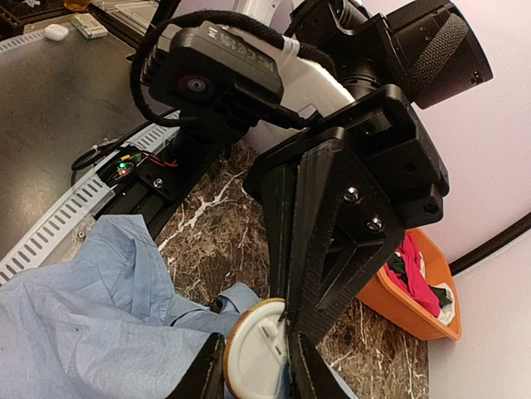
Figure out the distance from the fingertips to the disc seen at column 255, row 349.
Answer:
About 0.3 inches
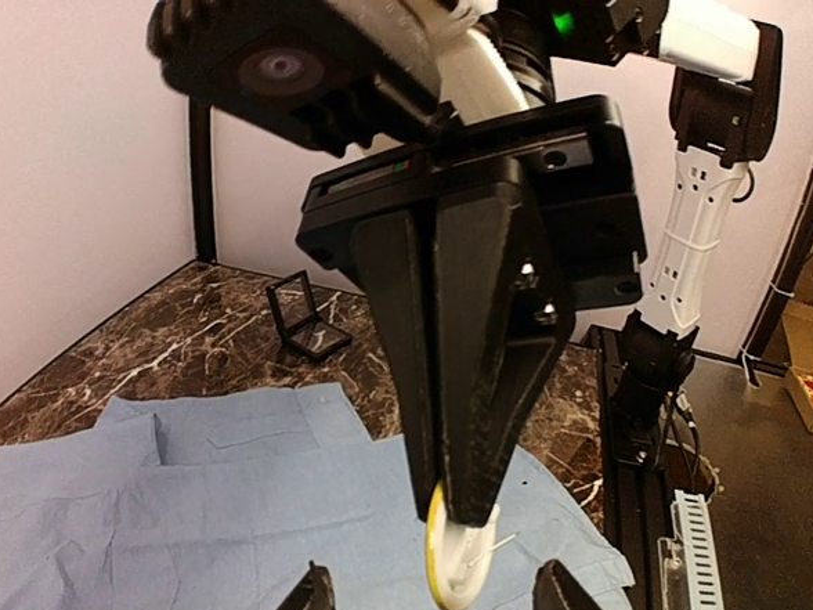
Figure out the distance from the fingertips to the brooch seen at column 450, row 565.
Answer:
About 0.5 inches
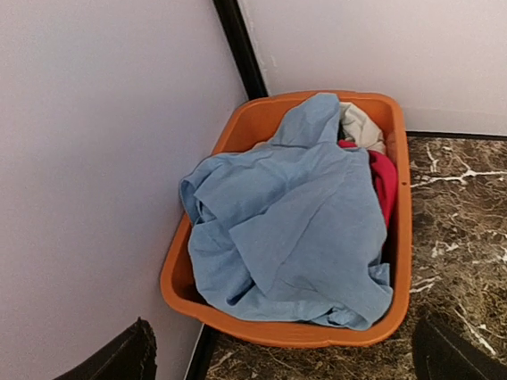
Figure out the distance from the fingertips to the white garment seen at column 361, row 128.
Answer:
About 16.5 inches
